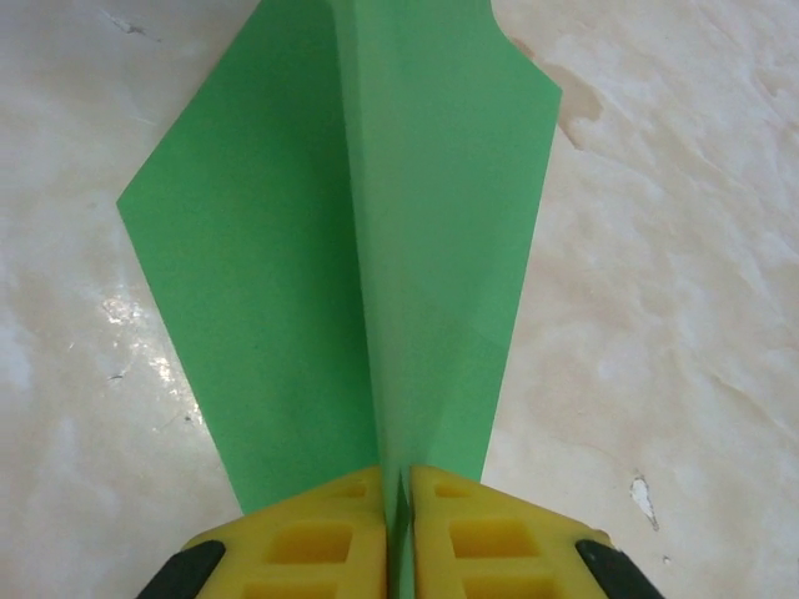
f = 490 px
Measured left/right from the fingertips, the green sheet at 284,271 sits 2.7cm left.
Looking through the wrist camera, the vertical separation between the gripper's forward line and the green sheet at 284,271 is 3.0cm up.
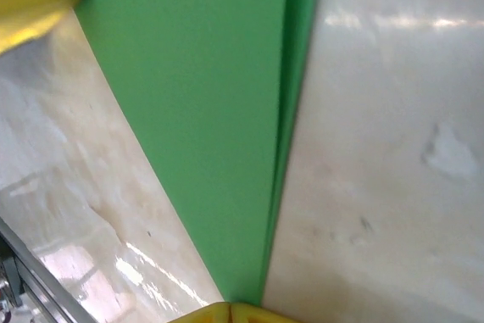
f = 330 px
Measured left/right from the fingertips, the green sheet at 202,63 sits 0.7cm left.
Looking through the wrist camera, the vertical separation between the gripper's forward line and the green sheet is 6.7cm up.
